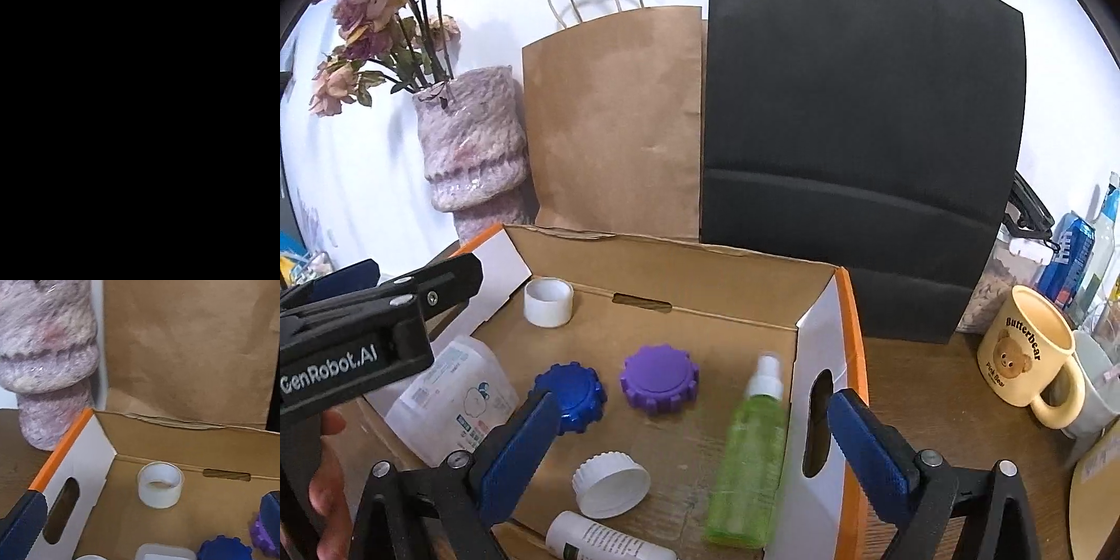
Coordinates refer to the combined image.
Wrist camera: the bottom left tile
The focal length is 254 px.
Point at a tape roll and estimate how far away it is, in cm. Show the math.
Position in the image: (161, 484)
Opposite edges: (160, 462), (160, 509)
Apparent size = 509 - 462 = 47 px
Actual size ~ 4.8 cm
Distance = focal length * actual size / apparent size = 254 * 4.8 / 47 = 25.9 cm
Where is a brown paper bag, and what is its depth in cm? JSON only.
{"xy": [192, 322], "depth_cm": 24.7}
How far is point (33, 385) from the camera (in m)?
0.233
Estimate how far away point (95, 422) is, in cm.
26.5
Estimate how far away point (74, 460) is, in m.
0.221
